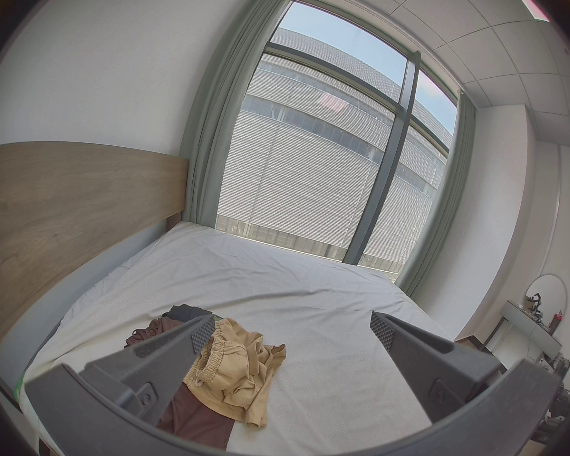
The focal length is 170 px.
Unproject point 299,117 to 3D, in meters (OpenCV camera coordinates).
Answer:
(0.117, -0.924, 1.244)

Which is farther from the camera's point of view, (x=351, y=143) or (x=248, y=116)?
(x=351, y=143)

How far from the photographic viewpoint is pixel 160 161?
29.71 inches

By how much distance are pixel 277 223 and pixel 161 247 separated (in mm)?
934

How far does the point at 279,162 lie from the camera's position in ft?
4.364

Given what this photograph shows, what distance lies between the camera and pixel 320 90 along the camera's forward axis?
1.186 metres

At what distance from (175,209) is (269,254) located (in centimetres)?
75.1

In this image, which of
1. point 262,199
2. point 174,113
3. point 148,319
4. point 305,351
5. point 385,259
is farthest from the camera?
point 385,259

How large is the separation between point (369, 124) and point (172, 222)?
1.909m

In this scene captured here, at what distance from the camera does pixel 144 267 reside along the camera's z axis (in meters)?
0.592

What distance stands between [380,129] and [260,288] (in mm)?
1739

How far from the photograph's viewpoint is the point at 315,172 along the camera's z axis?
1394 millimetres

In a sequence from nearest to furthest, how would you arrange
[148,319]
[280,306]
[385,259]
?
[148,319], [280,306], [385,259]

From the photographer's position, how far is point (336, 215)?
60.59 inches

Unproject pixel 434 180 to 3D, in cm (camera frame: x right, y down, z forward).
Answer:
(171.0, -55.4, 145.5)

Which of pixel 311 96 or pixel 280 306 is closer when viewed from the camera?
pixel 280 306

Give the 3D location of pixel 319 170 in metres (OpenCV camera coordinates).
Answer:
(0.301, -0.501, 1.393)

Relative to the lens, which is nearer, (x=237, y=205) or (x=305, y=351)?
(x=305, y=351)

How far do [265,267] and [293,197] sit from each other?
27.47 inches

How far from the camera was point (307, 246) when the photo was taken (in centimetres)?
158.5

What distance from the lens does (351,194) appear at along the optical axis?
59.01 inches

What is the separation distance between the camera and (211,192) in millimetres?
1182

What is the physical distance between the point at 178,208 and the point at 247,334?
1.031 meters
